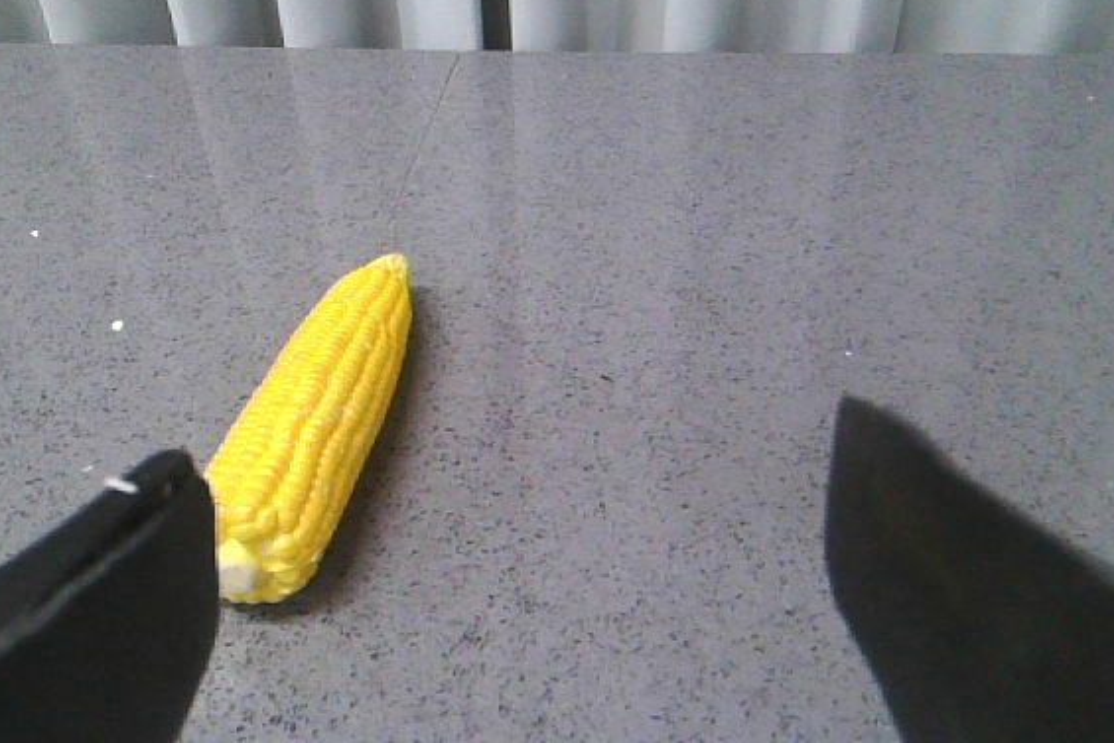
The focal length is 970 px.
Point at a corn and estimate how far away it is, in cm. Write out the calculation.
Pixel: (318, 428)
Edges: (248, 398), (370, 453)
Size in pixels = √((370 - 248)² + (453 - 398)²) = 134 px
Actual size ≈ 4.8 cm
Distance = focal length · actual size / size in pixels = 970 · 4.8 / 134 = 34.7 cm
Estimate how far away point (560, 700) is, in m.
0.299
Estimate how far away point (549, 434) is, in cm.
39.3
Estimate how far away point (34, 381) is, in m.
0.428
